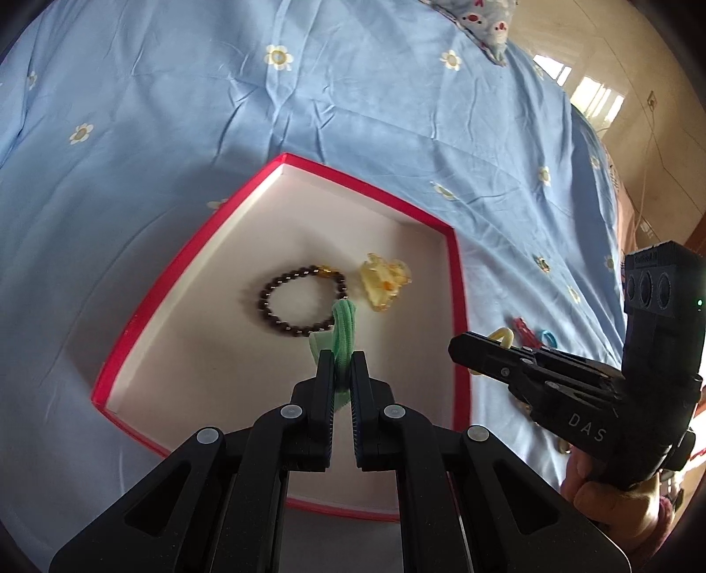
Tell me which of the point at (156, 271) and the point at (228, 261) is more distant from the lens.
The point at (228, 261).
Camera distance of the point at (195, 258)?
6.6in.
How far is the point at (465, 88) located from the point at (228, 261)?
20.3in.
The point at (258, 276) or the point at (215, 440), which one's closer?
The point at (215, 440).
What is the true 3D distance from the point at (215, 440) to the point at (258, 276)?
5.6in.
